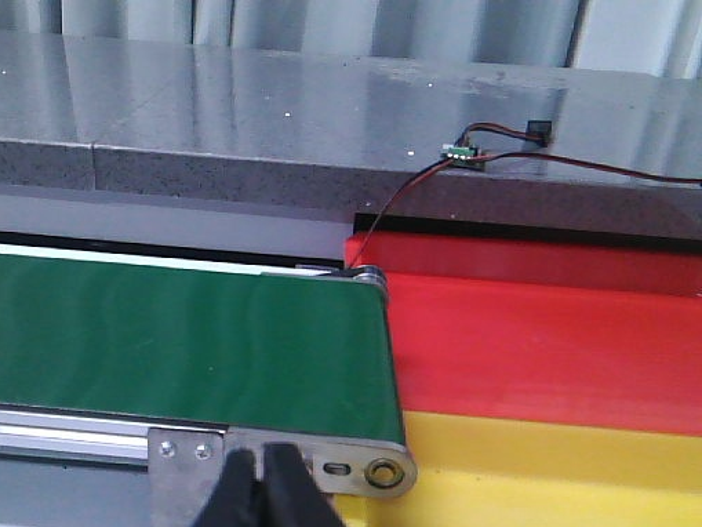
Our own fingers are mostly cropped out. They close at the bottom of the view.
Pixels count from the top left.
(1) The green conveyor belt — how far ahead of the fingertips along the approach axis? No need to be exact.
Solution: Depth-wise, along the approach, the green conveyor belt lies in front of the fingers by 22 centimeters.
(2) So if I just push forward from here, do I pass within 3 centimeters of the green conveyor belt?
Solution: Nope
